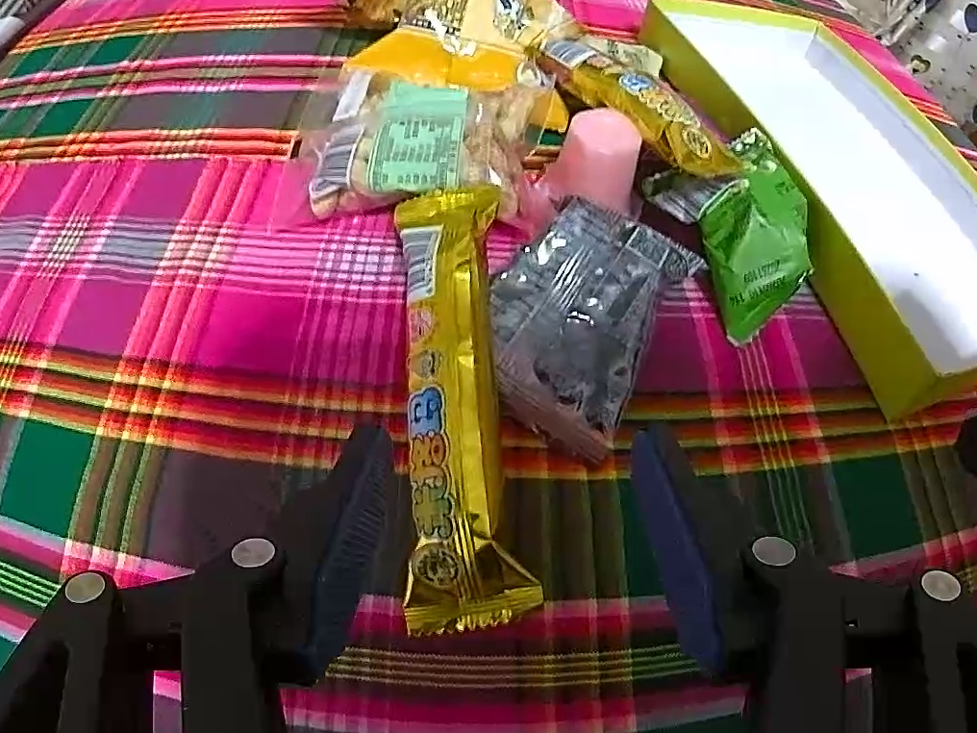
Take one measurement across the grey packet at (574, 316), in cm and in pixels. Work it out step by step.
Actual span ~ 7.8 cm
Edges: (521, 421), (626, 216)
Apparent span = sqrt((626 - 521)**2 + (421 - 216)**2) = 230 px
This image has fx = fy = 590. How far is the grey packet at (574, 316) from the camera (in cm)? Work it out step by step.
Depth = focal length * actual span / apparent span = 590 * 7.8 / 230 = 20.0 cm
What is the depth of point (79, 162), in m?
0.233
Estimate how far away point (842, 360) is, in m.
0.208
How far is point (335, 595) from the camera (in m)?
0.078
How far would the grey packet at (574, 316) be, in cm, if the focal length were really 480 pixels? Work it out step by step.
Depth = focal length * actual span / apparent span = 480 * 7.8 / 230 = 16.3 cm
